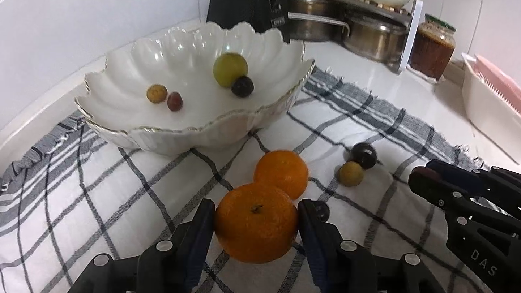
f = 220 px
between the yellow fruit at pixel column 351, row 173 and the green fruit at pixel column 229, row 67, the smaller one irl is the yellow fruit.
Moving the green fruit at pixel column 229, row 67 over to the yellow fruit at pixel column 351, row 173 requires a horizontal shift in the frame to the right.
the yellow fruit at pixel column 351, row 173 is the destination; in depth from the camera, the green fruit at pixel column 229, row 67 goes closer
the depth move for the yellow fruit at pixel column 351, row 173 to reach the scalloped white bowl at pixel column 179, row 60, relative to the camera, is farther
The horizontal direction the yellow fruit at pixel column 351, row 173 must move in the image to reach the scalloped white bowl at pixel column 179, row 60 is left.
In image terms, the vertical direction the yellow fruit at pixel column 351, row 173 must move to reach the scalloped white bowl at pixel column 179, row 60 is up.
